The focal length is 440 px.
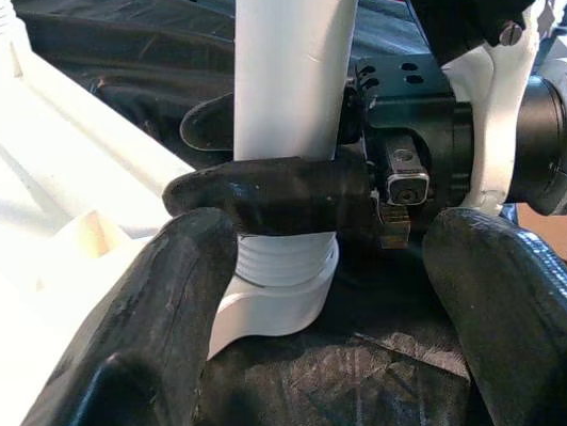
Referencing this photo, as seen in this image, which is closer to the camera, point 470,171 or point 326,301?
point 470,171

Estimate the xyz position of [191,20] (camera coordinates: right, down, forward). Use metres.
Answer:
(-0.083, -0.175, 0.388)

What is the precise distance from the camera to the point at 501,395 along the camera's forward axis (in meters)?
0.07

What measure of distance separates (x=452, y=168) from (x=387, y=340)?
7.9cm

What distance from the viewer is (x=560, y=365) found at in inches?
2.25

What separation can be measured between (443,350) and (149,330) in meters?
0.14

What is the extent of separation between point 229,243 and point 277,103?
0.142 ft

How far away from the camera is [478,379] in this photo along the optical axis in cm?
7.7

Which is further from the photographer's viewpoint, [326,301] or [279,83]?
[326,301]

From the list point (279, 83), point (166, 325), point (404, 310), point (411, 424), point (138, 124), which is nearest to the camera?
point (166, 325)

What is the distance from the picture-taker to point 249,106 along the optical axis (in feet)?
0.40

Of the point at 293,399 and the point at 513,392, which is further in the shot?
the point at 293,399

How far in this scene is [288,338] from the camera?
169 mm

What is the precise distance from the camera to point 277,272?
14.9 centimetres

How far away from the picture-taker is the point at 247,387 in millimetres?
154

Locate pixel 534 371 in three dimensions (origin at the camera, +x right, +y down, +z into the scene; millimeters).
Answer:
(37, 23, 61)

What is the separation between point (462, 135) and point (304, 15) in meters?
0.06

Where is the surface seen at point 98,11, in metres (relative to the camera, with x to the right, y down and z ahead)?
(-0.169, -0.185, 0.393)

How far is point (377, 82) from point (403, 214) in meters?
0.04

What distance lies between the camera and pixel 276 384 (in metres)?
0.15

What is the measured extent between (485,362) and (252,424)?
0.314 ft

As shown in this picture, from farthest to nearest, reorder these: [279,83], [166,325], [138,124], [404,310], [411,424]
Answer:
[138,124] > [404,310] > [411,424] > [279,83] > [166,325]

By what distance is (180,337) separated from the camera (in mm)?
64
